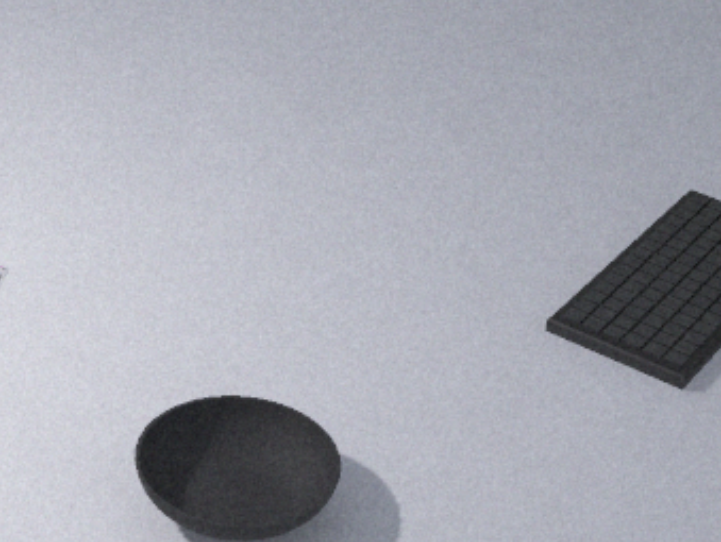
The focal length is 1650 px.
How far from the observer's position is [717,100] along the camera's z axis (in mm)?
1858

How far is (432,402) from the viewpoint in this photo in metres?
1.337

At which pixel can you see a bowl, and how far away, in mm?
(237, 466), 1236 mm

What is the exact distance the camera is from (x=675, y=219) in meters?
1.593

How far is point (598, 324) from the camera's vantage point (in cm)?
142.8

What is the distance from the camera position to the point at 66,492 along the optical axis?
1196 millimetres

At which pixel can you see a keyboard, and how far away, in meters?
(681, 288), 1.494 meters

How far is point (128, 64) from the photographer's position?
1.789 metres

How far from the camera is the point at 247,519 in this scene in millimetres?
1187

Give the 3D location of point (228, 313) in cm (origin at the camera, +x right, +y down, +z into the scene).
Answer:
(-11.3, 3.6, 141.3)

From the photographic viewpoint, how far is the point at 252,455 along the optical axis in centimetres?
124.3

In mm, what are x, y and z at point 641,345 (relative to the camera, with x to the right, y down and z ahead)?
(236, 63, 1408)

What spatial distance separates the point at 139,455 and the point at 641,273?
54.1 cm
